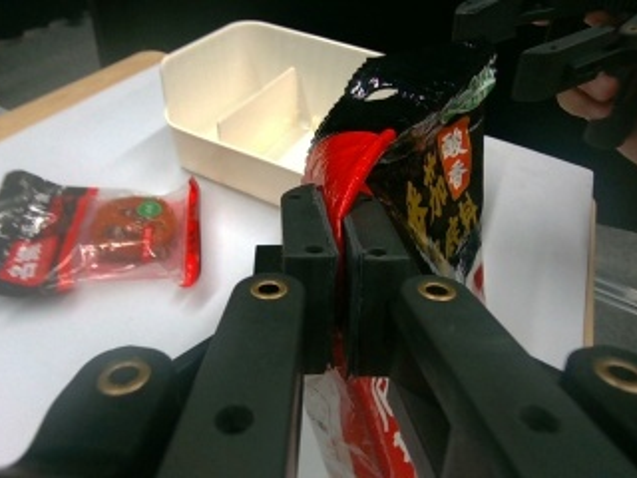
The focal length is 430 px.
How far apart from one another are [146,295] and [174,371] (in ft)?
0.805

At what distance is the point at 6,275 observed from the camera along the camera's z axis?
265 millimetres

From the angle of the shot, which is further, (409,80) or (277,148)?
(277,148)

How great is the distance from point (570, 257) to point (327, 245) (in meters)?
0.341

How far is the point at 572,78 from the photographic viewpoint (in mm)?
198

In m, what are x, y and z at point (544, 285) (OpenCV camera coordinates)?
(0.171, 0.035, 0.334)

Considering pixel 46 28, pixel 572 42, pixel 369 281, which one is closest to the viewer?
pixel 369 281

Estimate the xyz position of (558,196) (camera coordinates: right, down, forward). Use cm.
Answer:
(22.7, -4.1, 41.9)

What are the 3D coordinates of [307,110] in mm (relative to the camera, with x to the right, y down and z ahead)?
(-12, -129, 435)

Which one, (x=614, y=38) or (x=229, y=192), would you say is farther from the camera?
(x=229, y=192)

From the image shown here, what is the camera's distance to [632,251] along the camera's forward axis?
55.32 inches

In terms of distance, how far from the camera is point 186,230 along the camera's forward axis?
311mm

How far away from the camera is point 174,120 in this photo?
0.361m

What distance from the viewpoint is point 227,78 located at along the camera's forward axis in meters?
0.412

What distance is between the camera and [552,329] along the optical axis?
30.6cm

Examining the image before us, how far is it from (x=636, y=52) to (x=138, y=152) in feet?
1.215

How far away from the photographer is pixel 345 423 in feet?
0.354

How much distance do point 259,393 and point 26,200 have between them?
0.338m

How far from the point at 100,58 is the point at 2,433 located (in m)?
1.426

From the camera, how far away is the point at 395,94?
0.124m

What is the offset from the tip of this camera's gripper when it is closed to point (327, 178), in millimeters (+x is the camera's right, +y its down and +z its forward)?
(2, -11, 1)

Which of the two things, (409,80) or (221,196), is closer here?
(409,80)

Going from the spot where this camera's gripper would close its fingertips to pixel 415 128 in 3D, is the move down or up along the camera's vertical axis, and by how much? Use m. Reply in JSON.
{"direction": "up", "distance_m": 0.025}

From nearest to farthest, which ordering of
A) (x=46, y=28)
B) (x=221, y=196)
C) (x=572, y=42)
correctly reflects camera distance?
(x=572, y=42)
(x=221, y=196)
(x=46, y=28)

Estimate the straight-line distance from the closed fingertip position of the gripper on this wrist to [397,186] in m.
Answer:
0.033

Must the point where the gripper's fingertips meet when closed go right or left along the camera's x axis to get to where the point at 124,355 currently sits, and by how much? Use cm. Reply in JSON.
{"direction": "left", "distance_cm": 2.8}

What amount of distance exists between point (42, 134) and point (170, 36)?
99.6 centimetres
